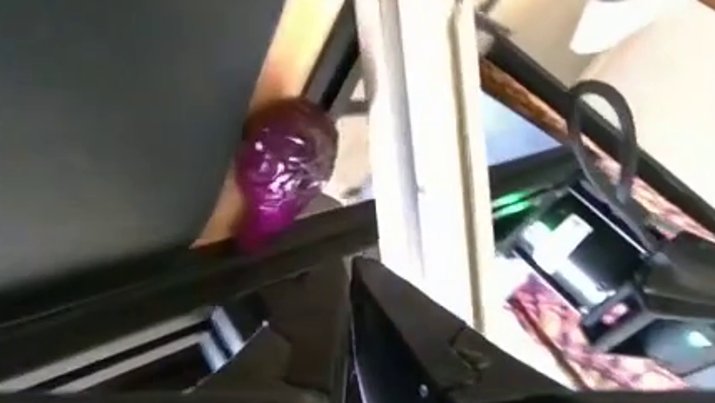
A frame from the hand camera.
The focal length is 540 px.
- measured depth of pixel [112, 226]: 12.0 cm
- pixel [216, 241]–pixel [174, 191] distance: 3.1 cm
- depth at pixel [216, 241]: 15.3 cm
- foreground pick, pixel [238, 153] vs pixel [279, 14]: pixel [279, 14]
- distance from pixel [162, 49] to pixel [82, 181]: 3.2 cm
